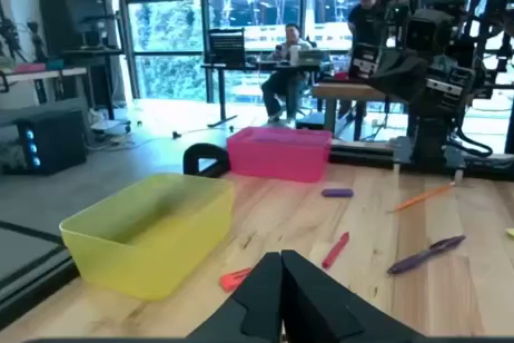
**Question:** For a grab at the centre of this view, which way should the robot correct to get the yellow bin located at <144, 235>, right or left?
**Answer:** left

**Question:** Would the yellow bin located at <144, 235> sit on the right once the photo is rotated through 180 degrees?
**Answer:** yes

